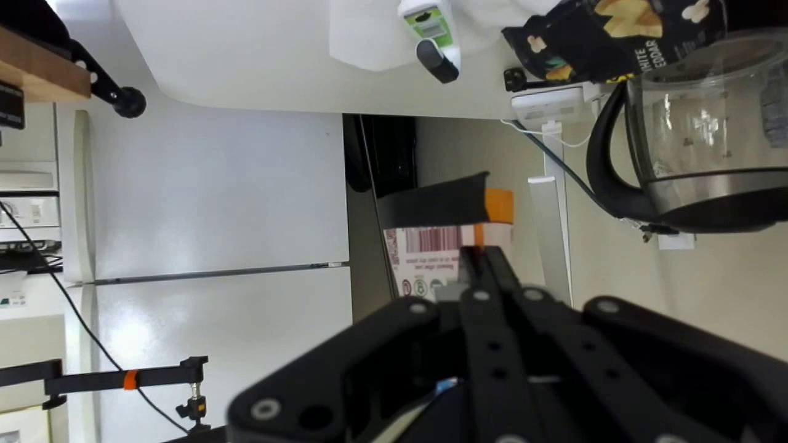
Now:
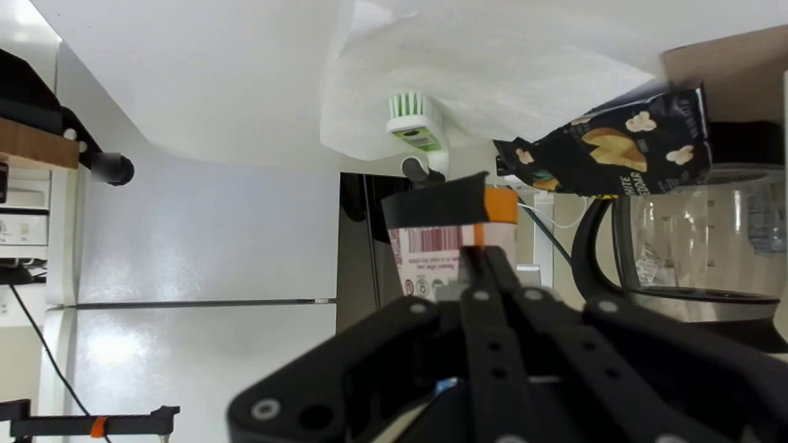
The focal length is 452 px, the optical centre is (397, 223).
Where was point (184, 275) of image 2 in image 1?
[197, 245]
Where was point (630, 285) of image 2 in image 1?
[648, 178]
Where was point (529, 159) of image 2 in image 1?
[541, 45]
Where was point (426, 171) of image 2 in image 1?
[440, 55]
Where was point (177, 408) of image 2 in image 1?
[205, 358]
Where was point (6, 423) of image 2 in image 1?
[40, 382]
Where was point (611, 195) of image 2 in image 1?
[626, 76]
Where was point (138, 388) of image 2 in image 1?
[163, 359]
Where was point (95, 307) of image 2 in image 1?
[113, 282]
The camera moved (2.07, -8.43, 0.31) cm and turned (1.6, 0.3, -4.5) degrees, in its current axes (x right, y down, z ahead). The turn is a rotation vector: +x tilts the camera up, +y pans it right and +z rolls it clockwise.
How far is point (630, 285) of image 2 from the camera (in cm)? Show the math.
Same point in image 1: (648, 178)
Lens distortion: small
Corrected for the turn = (648, 178) rotated by (-1.6, -0.3, 4.5) degrees = (647, 210)
Shift in y = 210 - 285 = -75 px
Pixels from centre = 210 - 223 = -13 px
Depth = (focal length * move down - pixels from centre * move ahead) / shift = (452 * (-8.43) - (-13) * 0.31) / (-75) = (-3810.36 - (-4.03)) / (-75) = -3806.33 / (-75) = 50.8 cm
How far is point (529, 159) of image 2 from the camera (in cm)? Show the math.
Same point in image 1: (541, 45)
Lens distortion: small
Corrected for the turn = (541, 45) rotated by (-1.6, -0.3, 4.5) degrees = (550, 71)
Shift in y = 71 - 159 = -88 px
Pixels from centre = 71 - 223 = -152 px
Depth = (focal length * move down - pixels from centre * move ahead) / shift = (452 * (-8.43) - (-152) * 0.31) / (-88) = (-3810.36 - (-47.12)) / (-88) = -3763.24 / (-88) = 42.8 cm
